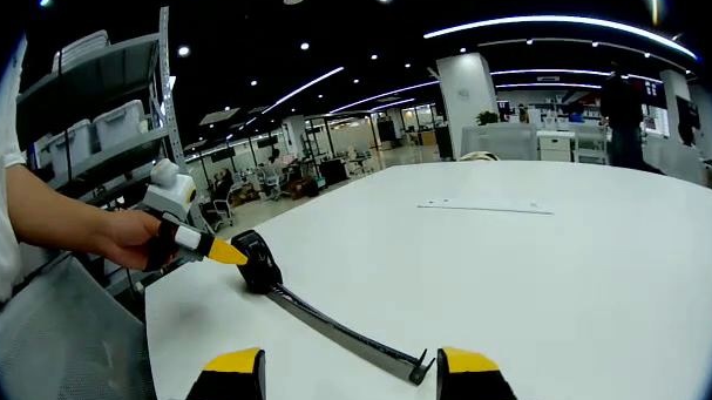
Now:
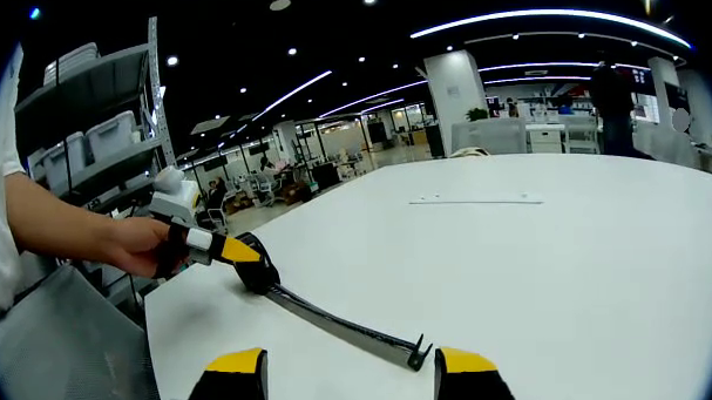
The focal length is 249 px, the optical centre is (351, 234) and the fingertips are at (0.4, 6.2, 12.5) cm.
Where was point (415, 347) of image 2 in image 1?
[417, 362]
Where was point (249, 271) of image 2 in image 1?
[251, 269]
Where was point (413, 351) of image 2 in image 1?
[415, 365]
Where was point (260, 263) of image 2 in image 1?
[263, 262]
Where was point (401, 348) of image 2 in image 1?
[403, 362]
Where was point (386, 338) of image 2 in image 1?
[389, 351]
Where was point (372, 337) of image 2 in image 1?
[375, 348]
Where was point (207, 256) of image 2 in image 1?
[196, 254]
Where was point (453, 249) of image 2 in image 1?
[460, 258]
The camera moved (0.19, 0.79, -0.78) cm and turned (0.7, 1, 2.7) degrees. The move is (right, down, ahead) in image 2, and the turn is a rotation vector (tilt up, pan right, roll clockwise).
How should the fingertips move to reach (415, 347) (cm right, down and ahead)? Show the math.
In image 1: (417, 362)
Lens distortion: too large to triangulate
Depth ≈ 16.4 cm
Right of the camera ≈ 4.6 cm
Down from the camera ≈ 8.2 cm
Offset = (right, down, depth) - fingertips = (4.6, 8.2, 16.4) - (0.4, 6.2, 12.5) = (4.2, 2.0, 3.9) cm
If I closed now, would that point be between the fingertips? no
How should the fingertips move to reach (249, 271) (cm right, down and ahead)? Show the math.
In image 1: (251, 269)
Lens distortion: small
Without the rotation = (251, 269) rotated by (-0.7, -1, -2.7) degrees = (248, 277)
Parallax in y = 277 - 271 = 6 px, too small to triangulate
Depth ≈ 33.5 cm
Right of the camera ≈ -14.8 cm
Down from the camera ≈ 5.3 cm
Offset = (right, down, depth) - fingertips = (-14.8, 5.3, 33.5) - (0.4, 6.2, 12.5) = (-15.2, -0.9, 21.0) cm
If I closed now, would that point be between the fingertips? no
